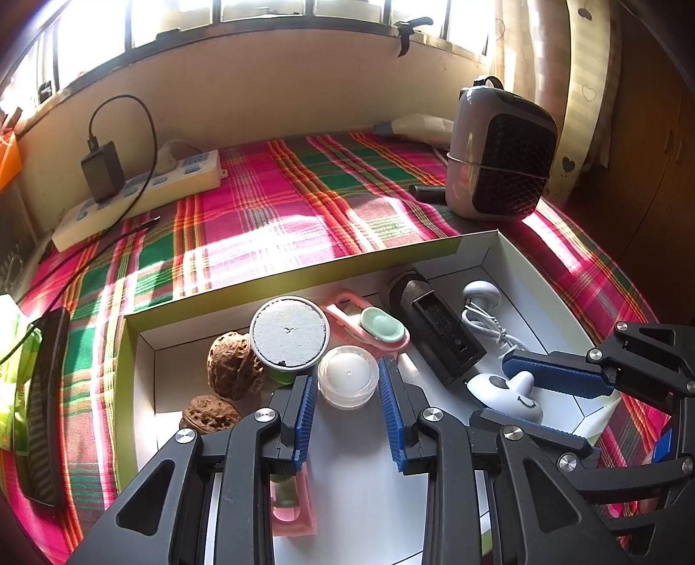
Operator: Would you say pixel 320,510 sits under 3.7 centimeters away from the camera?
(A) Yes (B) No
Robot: B
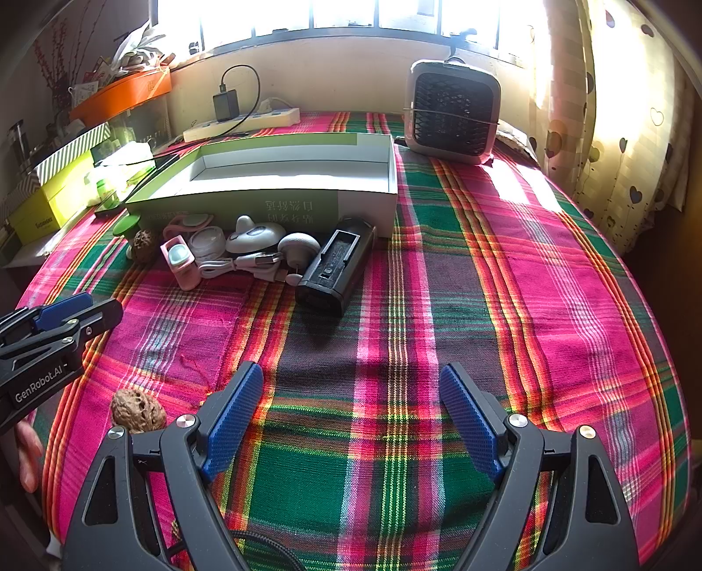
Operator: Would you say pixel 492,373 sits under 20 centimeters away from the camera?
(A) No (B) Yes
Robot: B
